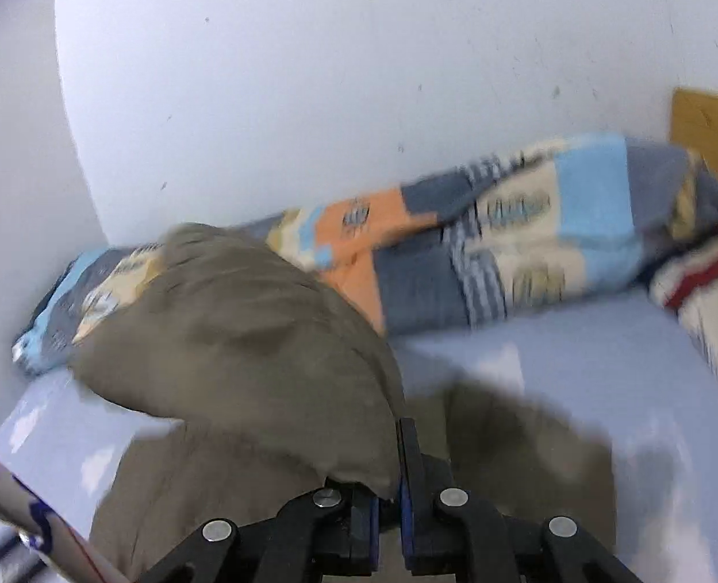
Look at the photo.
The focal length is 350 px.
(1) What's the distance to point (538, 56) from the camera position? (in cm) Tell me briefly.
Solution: Relative to the camera, point (538, 56) sits at a depth of 65.6 centimetres.
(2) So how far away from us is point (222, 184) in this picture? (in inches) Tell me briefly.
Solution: Point (222, 184) appears at a camera distance of 37.1 inches.
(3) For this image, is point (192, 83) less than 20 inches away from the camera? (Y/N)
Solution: N
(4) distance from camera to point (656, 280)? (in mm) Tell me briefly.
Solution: The estimated depth of point (656, 280) from the camera is 442 millimetres.
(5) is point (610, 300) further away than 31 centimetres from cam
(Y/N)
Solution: Y
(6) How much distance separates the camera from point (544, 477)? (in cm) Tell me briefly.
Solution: The distance from the camera to point (544, 477) is 21.9 centimetres.
